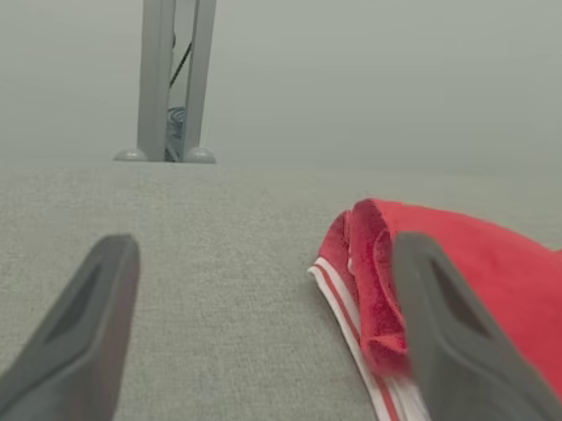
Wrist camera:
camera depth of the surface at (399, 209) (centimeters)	28.8
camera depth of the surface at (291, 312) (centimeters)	28.9
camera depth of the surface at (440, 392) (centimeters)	8.2
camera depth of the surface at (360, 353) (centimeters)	26.5
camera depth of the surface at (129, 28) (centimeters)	63.9
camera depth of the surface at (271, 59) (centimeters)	69.9
